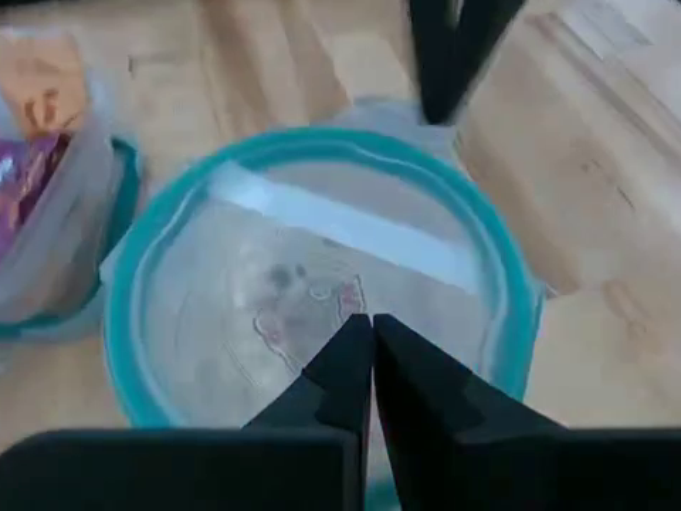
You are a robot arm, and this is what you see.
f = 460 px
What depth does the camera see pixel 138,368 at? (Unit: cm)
In camera coordinates, pixel 138,368 has a depth of 11.1 cm.
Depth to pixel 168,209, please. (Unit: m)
From the viewpoint of this photo, pixel 168,209 is 0.129 m away.
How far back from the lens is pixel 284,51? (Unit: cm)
The camera is separated from pixel 284,51 by 31.5 cm.
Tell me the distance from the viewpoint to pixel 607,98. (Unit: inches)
Relative to the camera, pixel 607,98 sits at a depth of 11.7 in.
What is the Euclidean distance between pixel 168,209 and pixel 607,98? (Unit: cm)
The estimated distance from pixel 607,98 to pixel 168,209 is 29.0 cm.
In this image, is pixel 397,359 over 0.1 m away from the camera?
no
